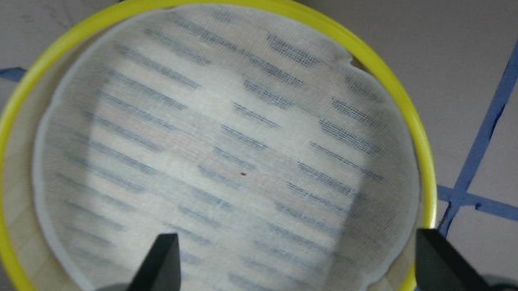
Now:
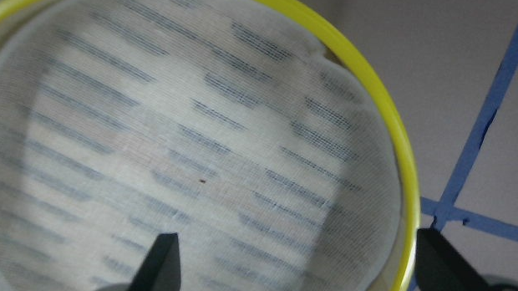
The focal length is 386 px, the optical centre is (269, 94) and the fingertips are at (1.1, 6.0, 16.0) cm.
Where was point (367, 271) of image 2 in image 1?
[389, 250]
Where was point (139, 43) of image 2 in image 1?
[187, 55]
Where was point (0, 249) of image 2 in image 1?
[67, 237]
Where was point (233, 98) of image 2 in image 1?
[269, 100]
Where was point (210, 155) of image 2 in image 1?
[249, 151]
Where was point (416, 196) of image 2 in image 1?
[433, 183]
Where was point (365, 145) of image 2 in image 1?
[386, 139]
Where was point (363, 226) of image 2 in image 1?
[385, 211]
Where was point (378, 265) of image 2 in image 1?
[399, 244]
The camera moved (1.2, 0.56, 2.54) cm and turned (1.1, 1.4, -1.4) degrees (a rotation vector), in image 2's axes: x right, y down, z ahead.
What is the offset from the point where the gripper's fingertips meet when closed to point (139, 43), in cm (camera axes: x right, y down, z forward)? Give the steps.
Same point in image 1: (187, 55)
Lens distortion: small
Corrected for the turn = (187, 55) rotated by (-1.1, -1.4, 1.4) degrees = (178, 60)
Shift in x = 178 - 139 = 39 px
Pixels from centre = 178 - 269 = -91 px
Depth = (focal length · move right - pixels from centre · move ahead) / shift = (386 · 1.2 - (-91) · 2.54) / 39 = (463.2 - (-231.14)) / 39 = 694.34 / 39 = 17.8 cm
Right of the camera = (x - centre x) · depth / focal length = (139 - 269) · 17.8 / 386 = -6.0 cm
Down from the camera = (y - centre y) · depth / focal length = (43 - 94) · 17.8 / 386 = -2.4 cm
From the fingertips = (right, down, depth) - fingertips = (-6.0, -2.4, 17.8) - (1.1, 6.0, 16.0) = (-7.1, -8.4, 1.8) cm
Between the fingers? no
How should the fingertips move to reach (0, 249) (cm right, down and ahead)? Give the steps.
Same point in image 1: (67, 237)
Lens distortion: small
Corrected for the turn = (67, 237) rotated by (-1.1, -1.4, 1.4) degrees = (50, 242)
Shift in x = 50 - 0 = 50 px
Pixels from centre = 50 - 269 = -219 px
Depth = (focal length · move right - pixels from centre · move ahead) / shift = (386 · 1.2 - (-219) · 2.54) / 50 = (463.2 - (-556.26)) / 50 = 1019.46 / 50 = 20.4 cm
Right of the camera = (x - centre x) · depth / focal length = (0 - 269) · 20.4 / 386 = -14.2 cm
Down from the camera = (y - centre y) · depth / focal length = (249 - 94) · 20.4 / 386 = 8.2 cm
From the fingertips = (right, down, depth) - fingertips = (-14.2, 8.2, 20.4) - (1.1, 6.0, 16.0) = (-15.3, 2.2, 4.4) cm
Between the fingers? no
